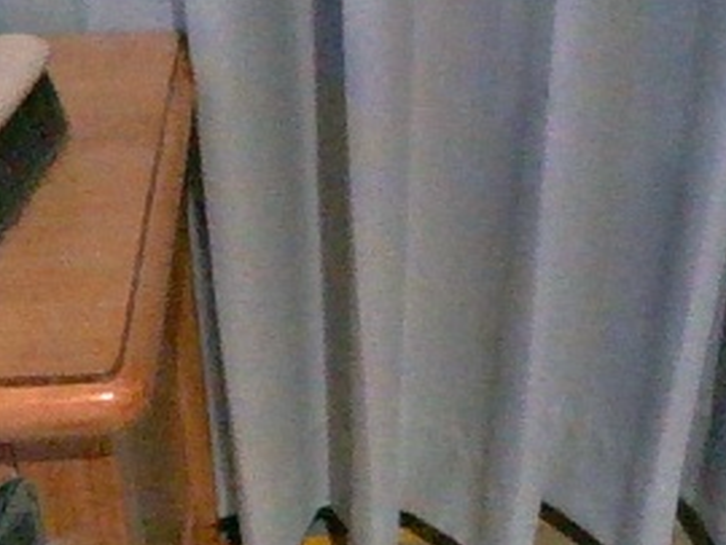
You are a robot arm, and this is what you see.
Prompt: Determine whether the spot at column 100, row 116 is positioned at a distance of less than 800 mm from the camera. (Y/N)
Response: Y

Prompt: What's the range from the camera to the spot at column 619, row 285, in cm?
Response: 87.7 cm

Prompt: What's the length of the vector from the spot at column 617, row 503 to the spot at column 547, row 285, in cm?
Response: 30.0 cm

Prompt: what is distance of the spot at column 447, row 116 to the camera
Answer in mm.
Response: 803 mm

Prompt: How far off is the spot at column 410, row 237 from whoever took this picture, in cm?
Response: 84.7 cm

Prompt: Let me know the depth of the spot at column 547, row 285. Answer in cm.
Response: 81.7 cm

